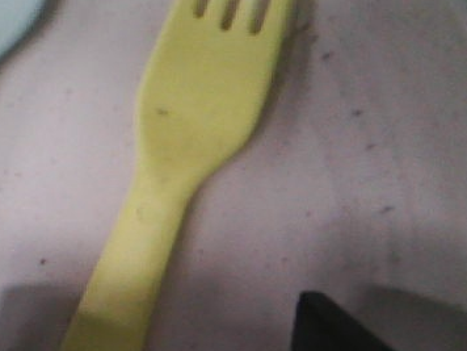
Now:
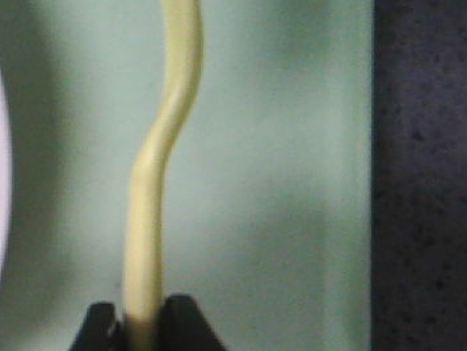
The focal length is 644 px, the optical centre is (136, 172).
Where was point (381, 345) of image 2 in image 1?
out of view
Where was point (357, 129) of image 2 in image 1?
out of view
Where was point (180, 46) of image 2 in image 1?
out of view
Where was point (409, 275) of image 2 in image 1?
out of view
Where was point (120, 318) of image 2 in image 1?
on the gripper
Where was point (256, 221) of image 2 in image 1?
out of view
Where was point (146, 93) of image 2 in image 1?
out of view
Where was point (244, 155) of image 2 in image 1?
out of view
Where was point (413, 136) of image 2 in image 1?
out of view
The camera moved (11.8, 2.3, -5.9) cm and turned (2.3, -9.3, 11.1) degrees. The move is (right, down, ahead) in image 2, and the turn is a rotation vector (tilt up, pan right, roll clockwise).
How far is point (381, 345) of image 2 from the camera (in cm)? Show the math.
In image 1: out of view, so can't triangulate
Depth ≈ 15.8 cm
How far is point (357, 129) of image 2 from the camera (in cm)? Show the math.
In image 1: out of view, so can't triangulate
Depth ≈ 15.6 cm
